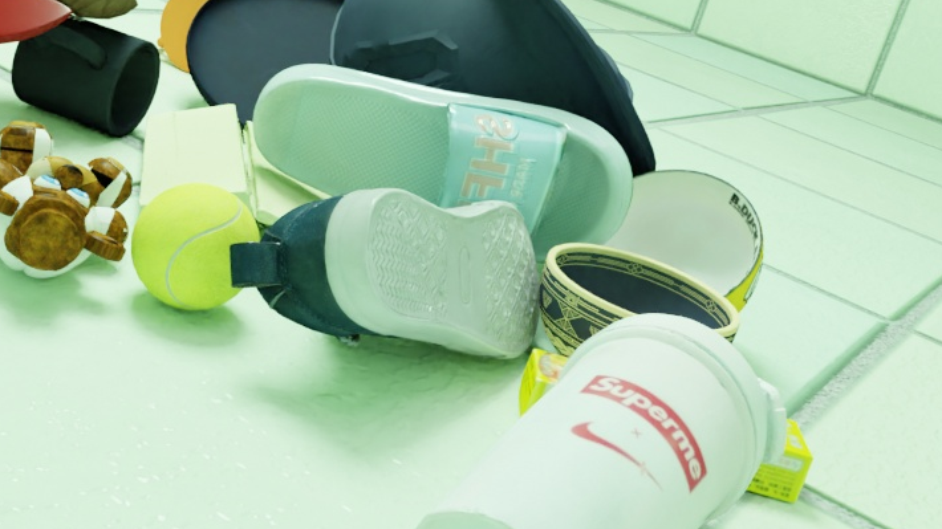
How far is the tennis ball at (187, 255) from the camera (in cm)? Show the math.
Edge pixels: (131, 236), (260, 236)
True size across the view ≈ 6.6 cm
Apparent size = 260 − 131 = 129 px
Focal length ≈ 1220 px
Depth = focal length × true size / apparent size = 1220 × 6.6 / 129 = 62.4 cm
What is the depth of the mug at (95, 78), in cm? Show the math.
Edge pixels: (16, 49), (153, 98)
True size across the view ≈ 10.2 cm
Apparent size = √((153 − 16)² + (98 − 49)²) = 145 px
Depth = focal length × true size / apparent size = 1220 × 10.2 / 145 = 85.8 cm
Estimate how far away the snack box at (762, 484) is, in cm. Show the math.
Edge pixels: (518, 387), (809, 469)
True size across the view ≈ 15.5 cm
Apparent size = √((809 − 518)² + (469 − 387)²) = 302 px
Depth = focal length × true size / apparent size = 1220 × 15.5 / 302 = 62.6 cm
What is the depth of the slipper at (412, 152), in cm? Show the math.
Edge pixels: (258, 97), (627, 212)
True size across the view ≈ 24.1 cm
Apparent size = √((627 − 258)² + (212 − 97)²) = 387 px
Depth = focal length × true size / apparent size = 1220 × 24.1 / 387 = 76.0 cm
